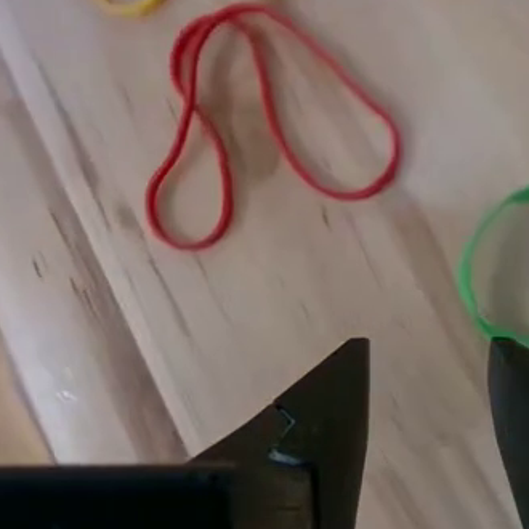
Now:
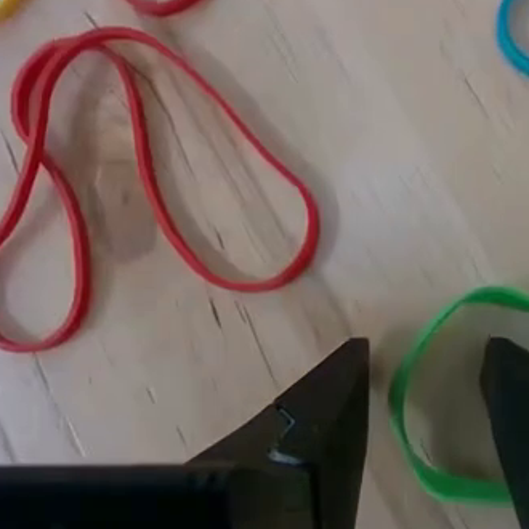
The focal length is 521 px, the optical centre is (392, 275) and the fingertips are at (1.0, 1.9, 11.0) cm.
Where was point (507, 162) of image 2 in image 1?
out of view
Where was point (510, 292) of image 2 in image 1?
out of view
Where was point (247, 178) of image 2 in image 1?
[346, 115]
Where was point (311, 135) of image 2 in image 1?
[394, 77]
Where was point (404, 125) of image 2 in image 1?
[466, 67]
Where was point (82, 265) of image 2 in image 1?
[226, 185]
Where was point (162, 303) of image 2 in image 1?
[286, 210]
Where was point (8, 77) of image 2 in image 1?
[167, 48]
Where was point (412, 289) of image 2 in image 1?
[472, 192]
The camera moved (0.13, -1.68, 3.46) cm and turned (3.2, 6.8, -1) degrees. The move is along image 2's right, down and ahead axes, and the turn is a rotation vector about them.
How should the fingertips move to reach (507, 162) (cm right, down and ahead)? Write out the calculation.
Same point in image 1: out of view, so can't triangulate
Depth ≈ 10.7 cm
Right of the camera = (x − centre x) × depth / focal length = (507 − 392) × 10.7 / 521 = 2.4 cm
Down from the camera = (y − centre y) × depth / focal length = (162 − 275) × 10.7 / 521 = -2.3 cm
Offset = (right, down, depth) − fingertips = (2.4, -2.3, 10.7) − (1.0, 1.9, 11.0) = (1.4, -4.2, -0.3) cm
Would the fingertips close on that exact spot? no
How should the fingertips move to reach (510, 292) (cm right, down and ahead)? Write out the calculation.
Same point in image 1: out of view, so can't triangulate
Depth ≈ 10.4 cm
Right of the camera = (x − centre x) × depth / focal length = (510 − 392) × 10.4 / 521 = 2.4 cm
Down from the camera = (y − centre y) × depth / focal length = (292 − 275) × 10.4 / 521 = 0.3 cm
Offset = (right, down, depth) − fingertips = (2.4, 0.3, 10.4) − (1.0, 1.9, 11.0) = (1.4, -1.6, -0.6) cm
Would the fingertips close on that exact spot? maybe
